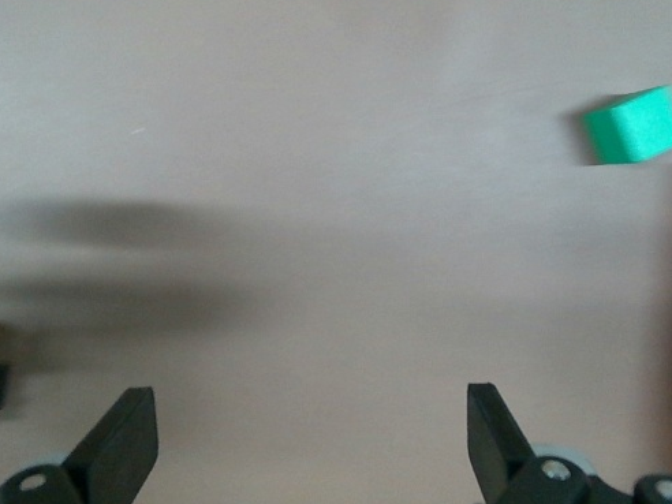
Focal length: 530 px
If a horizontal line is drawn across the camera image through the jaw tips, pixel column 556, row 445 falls below it.
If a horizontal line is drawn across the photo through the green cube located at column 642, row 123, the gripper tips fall below it.
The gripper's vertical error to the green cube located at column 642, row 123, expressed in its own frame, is 9 centimetres up.
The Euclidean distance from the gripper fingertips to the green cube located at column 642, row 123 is 37 centimetres.
